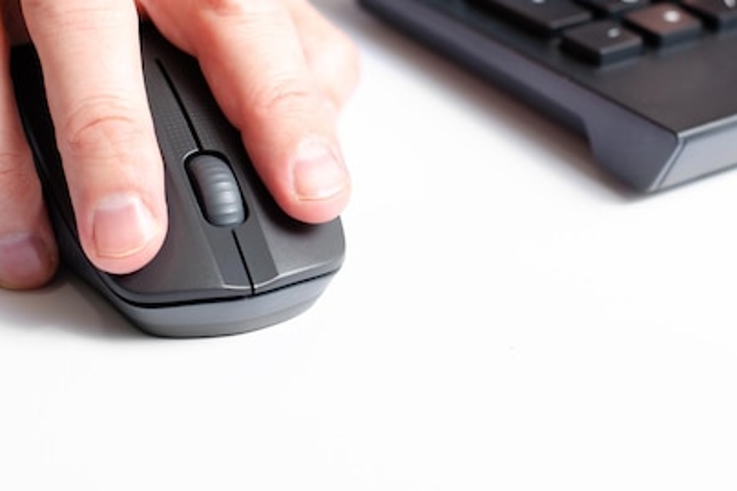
Query: From this vantage point, how far off is the keyboard key @ x=528, y=4? No need to be exact.
Result: Seen from the camera, the keyboard key @ x=528, y=4 lies at a depth of 49 centimetres.
Query: Estimate the camera's range to pixel x=261, y=283. No need to be exact.
Result: From the viewpoint of this photo, pixel x=261, y=283 is 39 centimetres away.
Query: Does pixel x=276, y=179 sit beyond the 18 centimetres mark from the camera? Reply YES or NO.
Result: YES
Query: The mouse scroll wheel closer than 60 centimetres to the lens? Reply YES or NO.
Result: YES
Query: How far back from the lens is the computer mouse @ x=205, y=214? No need to be exact.
Result: The depth of the computer mouse @ x=205, y=214 is 40 centimetres.
Query: If I'm looking through this camera, how far away is pixel x=64, y=57? No need to be exact.
Result: The estimated depth of pixel x=64, y=57 from the camera is 41 centimetres.
Query: how far away is pixel x=550, y=292 from the camera in this shot
No need to be exact.
Result: The estimated depth of pixel x=550, y=292 from the camera is 41 centimetres.
